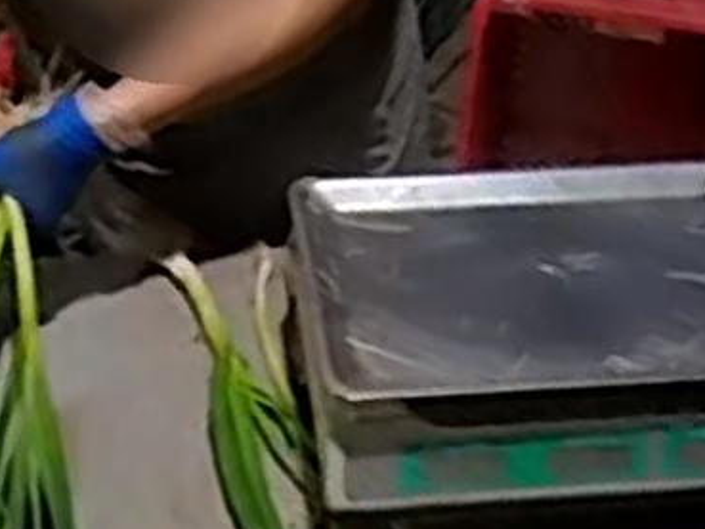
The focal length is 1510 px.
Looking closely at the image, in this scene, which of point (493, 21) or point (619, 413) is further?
point (493, 21)

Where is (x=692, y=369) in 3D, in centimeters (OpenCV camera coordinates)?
(20.7, 6.4, 91.3)

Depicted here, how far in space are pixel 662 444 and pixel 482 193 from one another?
9.88 inches

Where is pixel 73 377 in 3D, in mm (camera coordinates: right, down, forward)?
(-191, 77, 1068)

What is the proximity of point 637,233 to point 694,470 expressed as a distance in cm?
19.2

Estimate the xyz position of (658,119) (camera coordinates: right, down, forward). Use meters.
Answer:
(0.460, -0.218, 2.236)

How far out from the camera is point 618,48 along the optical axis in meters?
2.070

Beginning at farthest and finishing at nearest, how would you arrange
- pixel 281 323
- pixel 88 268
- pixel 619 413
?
pixel 88 268, pixel 281 323, pixel 619 413

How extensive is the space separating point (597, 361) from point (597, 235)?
15.0 cm

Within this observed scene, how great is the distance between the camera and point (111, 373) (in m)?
1.077

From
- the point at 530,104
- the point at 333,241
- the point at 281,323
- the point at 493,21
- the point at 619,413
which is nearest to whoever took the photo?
the point at 619,413

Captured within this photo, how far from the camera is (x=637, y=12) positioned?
2062mm

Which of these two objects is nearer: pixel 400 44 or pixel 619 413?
pixel 619 413

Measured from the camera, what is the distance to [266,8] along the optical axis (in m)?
1.127

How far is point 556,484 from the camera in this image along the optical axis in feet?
3.032

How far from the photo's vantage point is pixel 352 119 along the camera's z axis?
4.032 feet

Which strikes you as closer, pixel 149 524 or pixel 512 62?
pixel 149 524

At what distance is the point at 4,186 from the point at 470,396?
0.379m

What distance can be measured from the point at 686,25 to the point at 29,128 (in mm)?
1160

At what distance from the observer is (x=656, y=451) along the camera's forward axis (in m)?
0.925

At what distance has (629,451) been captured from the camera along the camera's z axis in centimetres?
92.3

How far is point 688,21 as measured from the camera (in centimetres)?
199.3

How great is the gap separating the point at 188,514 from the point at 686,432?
32.0 centimetres
